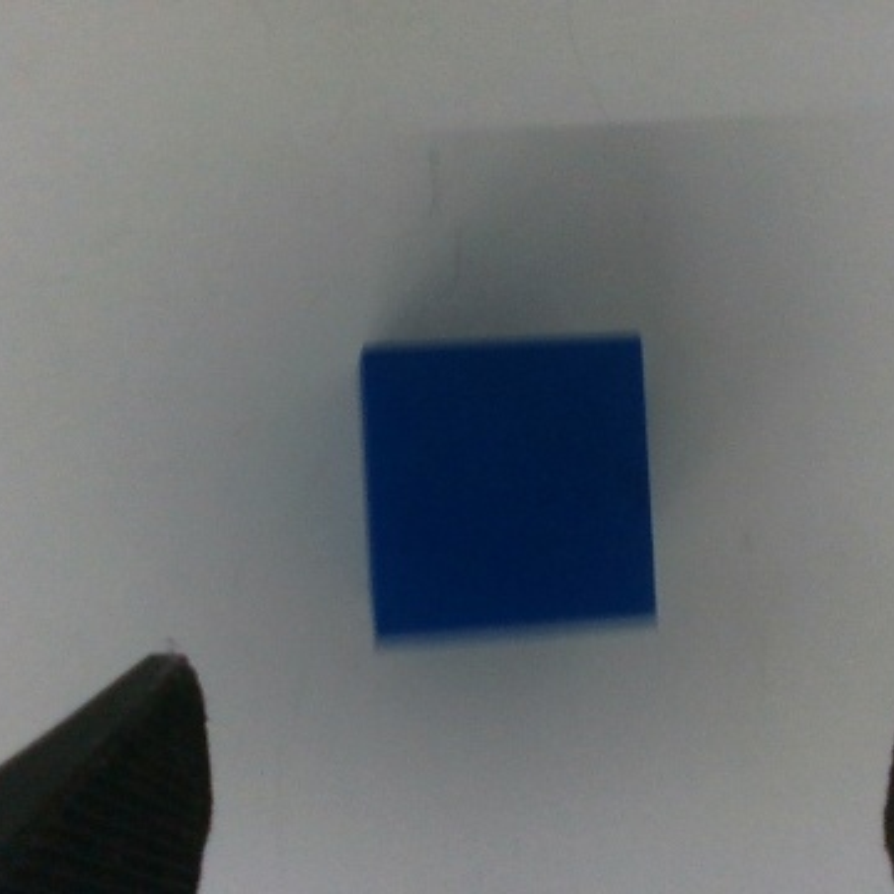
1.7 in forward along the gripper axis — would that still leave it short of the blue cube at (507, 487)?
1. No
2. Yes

2

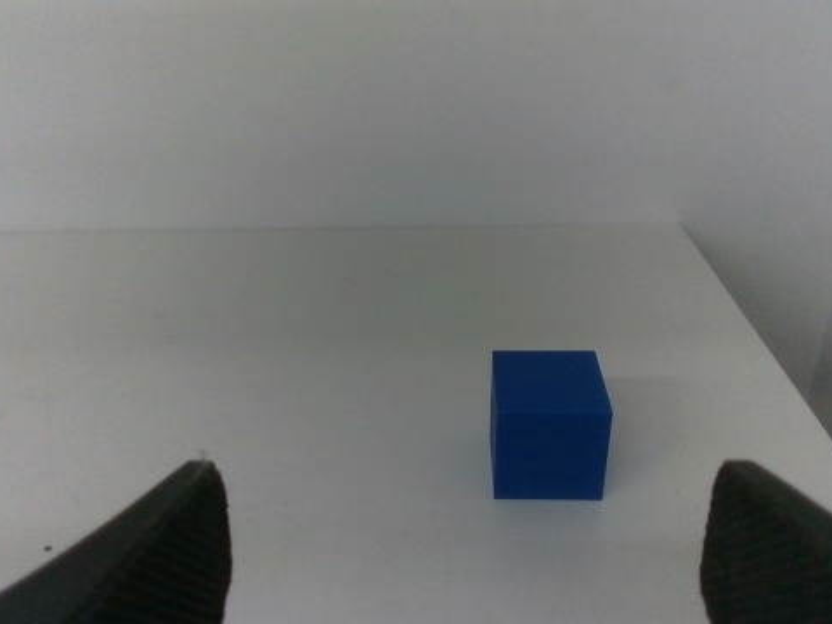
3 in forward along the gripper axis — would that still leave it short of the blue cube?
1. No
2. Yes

2

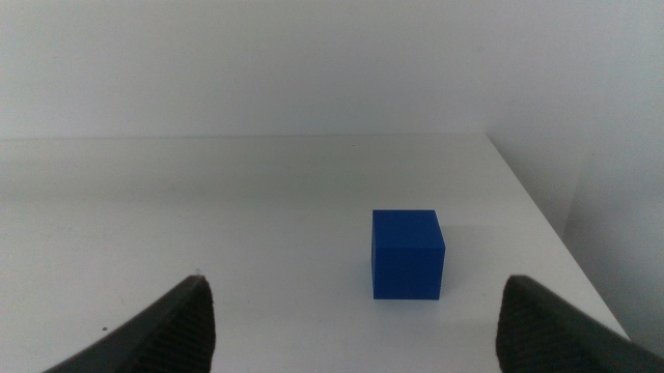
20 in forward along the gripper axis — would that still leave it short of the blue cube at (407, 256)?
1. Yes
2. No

2

